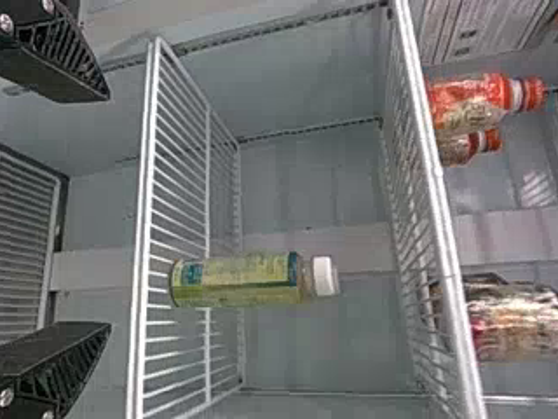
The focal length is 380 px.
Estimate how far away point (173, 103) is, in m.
0.525
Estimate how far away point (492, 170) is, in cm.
65.6
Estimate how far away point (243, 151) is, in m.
0.776
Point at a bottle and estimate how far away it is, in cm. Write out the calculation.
Pixel: (251, 280)
Opposite edges: (169, 285), (336, 274)
Size in the image = √((336 - 169)² + (285 - 274)²) = 167 px
Physical size ≈ 19.2 cm
Depth = focal length × physical size / size in the image = 380 × 19.2 / 167 = 43.7 cm
